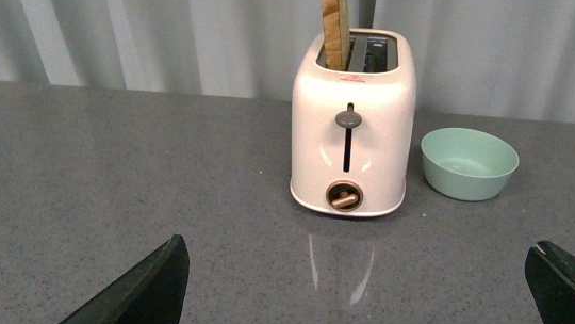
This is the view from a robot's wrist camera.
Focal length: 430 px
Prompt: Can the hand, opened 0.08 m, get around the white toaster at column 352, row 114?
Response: no

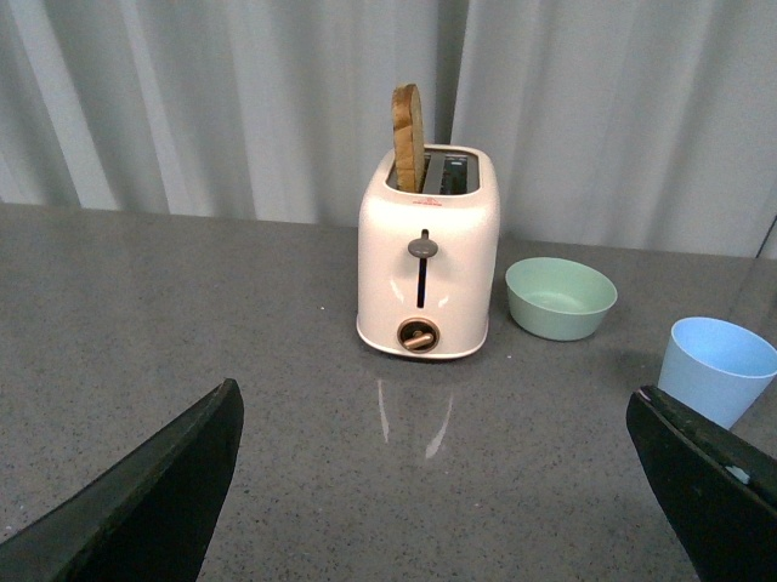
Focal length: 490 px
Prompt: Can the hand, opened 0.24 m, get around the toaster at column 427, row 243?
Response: yes

